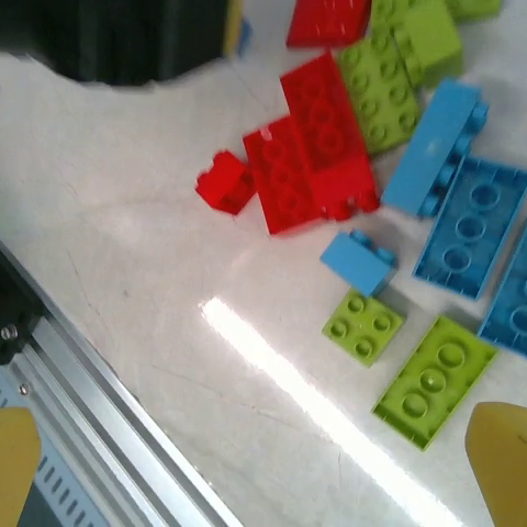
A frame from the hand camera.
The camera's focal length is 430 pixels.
Which way — left or right — should the gripper slide to line up with the lime green brick at (384, 101)?
A) right
B) left
A) right
Tell me if the light blue brick at (486, 194) is on the right or left side of the gripper as shown in the photo.
A) left
B) right
B) right
Direction in the image for moving the lime green brick at (384, 101) to the light blue brick at (486, 194)? Choose up or down.
A) down
B) up
A) down
